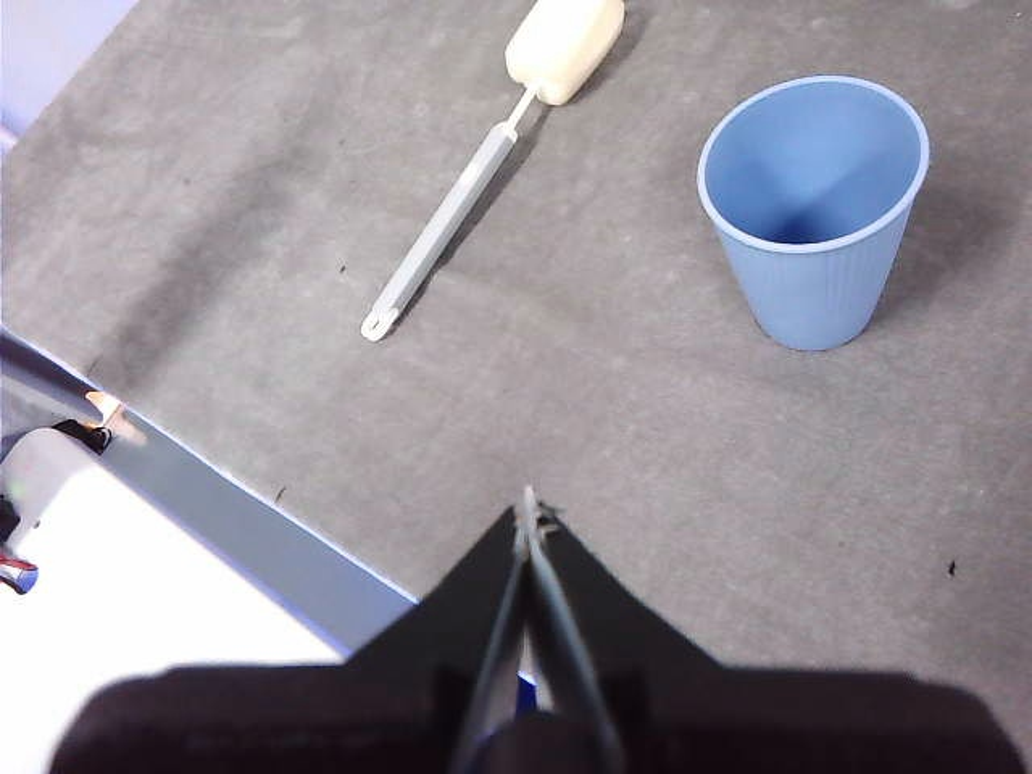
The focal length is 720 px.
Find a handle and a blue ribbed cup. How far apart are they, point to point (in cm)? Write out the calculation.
Handle: pixel (500, 141), depth ~ 46.9 cm
Blue ribbed cup: pixel (811, 170), depth ~ 32.8 cm
Offset in the image plane ~ 15.7 cm
Depth offset = 46.9 - 32.8 = 14.1 cm
Total distance = sqrt(offset in the image plane**2 + depth offset**2) = sqrt(15.7**2 + 14.1**2) = 21.1 cm
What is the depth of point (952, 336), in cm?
33.6
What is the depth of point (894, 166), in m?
0.29
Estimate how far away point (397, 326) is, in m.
0.46
